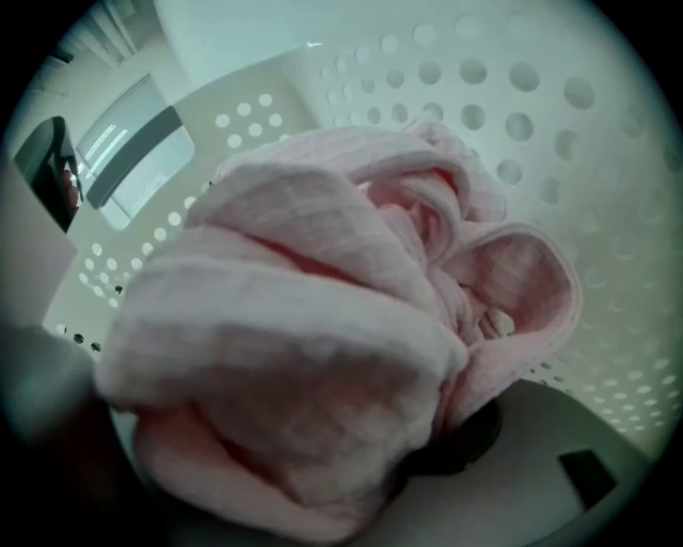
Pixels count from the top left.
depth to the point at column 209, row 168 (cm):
125
